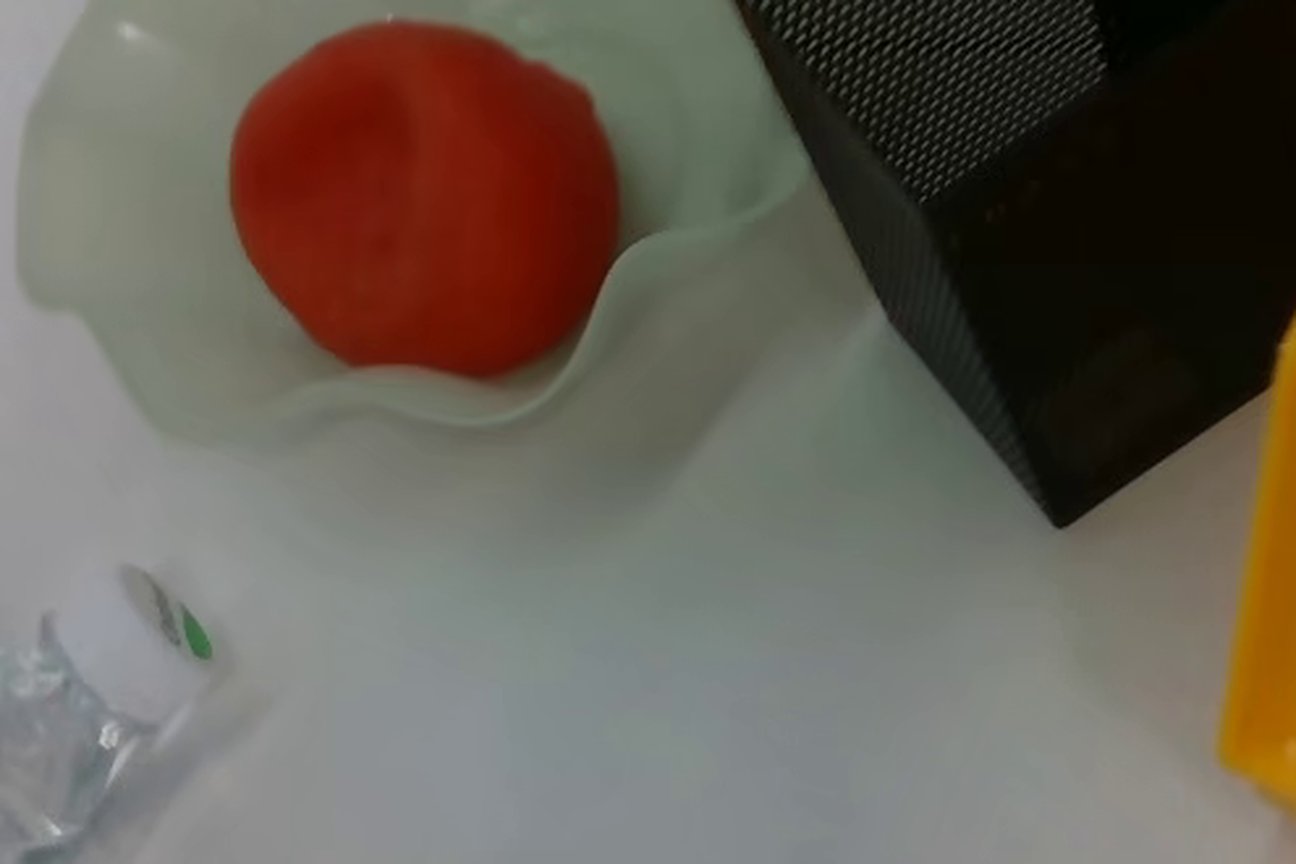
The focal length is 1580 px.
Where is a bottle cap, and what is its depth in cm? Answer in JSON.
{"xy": [137, 645], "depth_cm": 32.8}
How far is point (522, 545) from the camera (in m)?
0.359
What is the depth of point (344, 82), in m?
0.348
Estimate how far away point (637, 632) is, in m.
0.339
